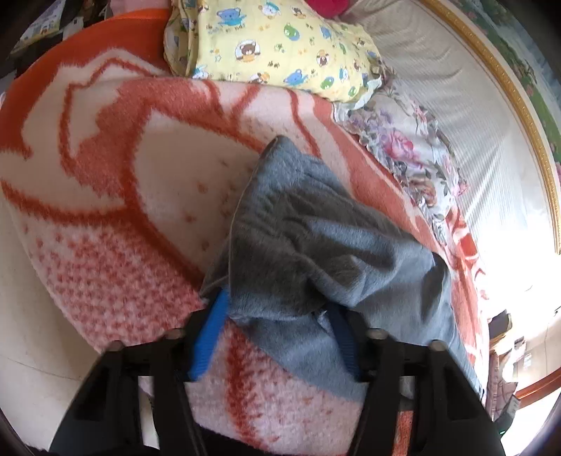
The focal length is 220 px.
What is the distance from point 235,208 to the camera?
183 mm

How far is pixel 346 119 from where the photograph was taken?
0.393 metres

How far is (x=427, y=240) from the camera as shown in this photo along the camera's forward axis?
38.4cm

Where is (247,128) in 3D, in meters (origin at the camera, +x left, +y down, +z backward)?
(0.035, -0.130, -0.237)

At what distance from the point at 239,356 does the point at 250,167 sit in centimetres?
17.2

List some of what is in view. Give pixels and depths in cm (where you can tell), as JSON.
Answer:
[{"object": "floral cloth", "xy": [410, 150], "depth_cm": 40.3}, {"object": "orange-and-white blanket", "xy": [116, 182], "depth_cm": 13.5}, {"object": "yellow cartoon-print pillow", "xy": [280, 42]}, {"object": "striped white sheet", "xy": [473, 116]}]

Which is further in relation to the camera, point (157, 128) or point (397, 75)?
point (397, 75)

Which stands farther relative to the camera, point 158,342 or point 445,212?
point 445,212

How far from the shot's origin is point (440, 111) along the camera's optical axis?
419 mm

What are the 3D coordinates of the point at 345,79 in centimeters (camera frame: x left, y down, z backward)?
(-12.8, -29.0, -31.0)

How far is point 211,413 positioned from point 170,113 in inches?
10.73

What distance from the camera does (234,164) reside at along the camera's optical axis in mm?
201

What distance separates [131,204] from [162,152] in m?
0.058

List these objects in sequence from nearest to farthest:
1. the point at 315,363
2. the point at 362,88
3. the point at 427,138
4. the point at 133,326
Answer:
the point at 133,326 < the point at 315,363 < the point at 362,88 < the point at 427,138

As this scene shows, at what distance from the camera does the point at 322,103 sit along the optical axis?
1.114 feet

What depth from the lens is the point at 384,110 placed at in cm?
37.8

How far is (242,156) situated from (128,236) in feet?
0.447

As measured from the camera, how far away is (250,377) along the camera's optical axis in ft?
0.443
